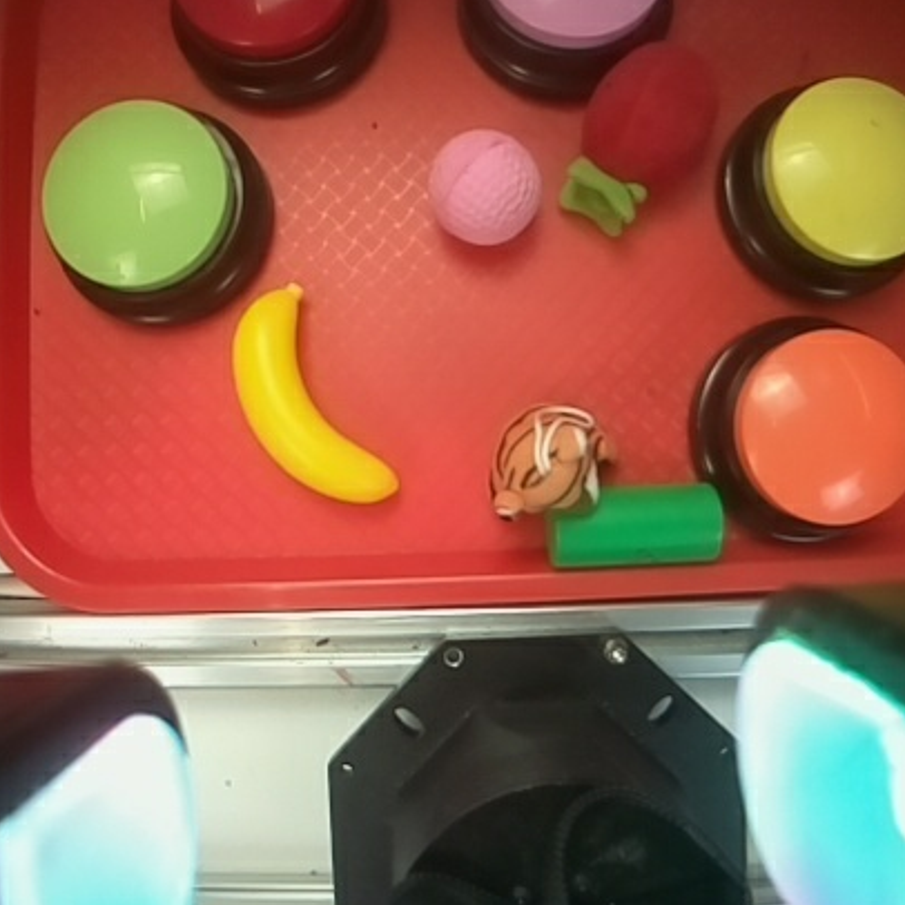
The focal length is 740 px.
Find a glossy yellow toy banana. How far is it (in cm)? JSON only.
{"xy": [304, 397], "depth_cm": 28.0}
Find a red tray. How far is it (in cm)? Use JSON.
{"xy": [128, 542], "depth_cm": 28.9}
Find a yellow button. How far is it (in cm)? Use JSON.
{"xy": [850, 179], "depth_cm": 26.9}
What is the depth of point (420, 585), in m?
0.28
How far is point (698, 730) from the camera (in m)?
0.27
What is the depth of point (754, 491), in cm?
27.1
